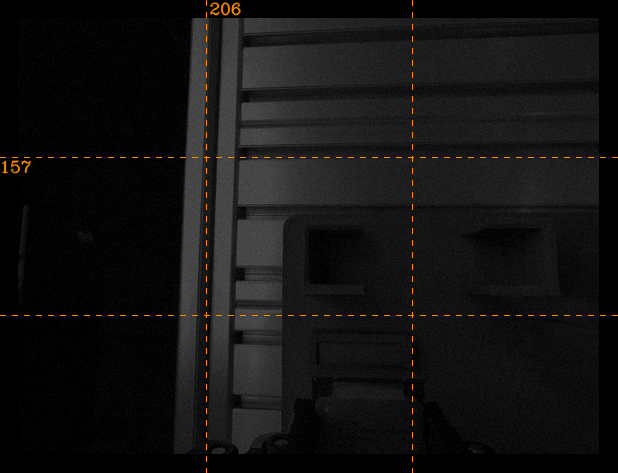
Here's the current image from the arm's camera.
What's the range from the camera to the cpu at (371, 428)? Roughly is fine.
0.12 metres
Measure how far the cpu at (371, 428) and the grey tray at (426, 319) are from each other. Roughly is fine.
0.10 metres
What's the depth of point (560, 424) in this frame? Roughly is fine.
0.20 metres
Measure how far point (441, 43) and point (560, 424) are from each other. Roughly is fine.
0.24 metres
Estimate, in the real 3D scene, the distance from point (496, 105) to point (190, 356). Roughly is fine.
0.25 metres
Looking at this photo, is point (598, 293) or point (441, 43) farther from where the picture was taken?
point (441, 43)
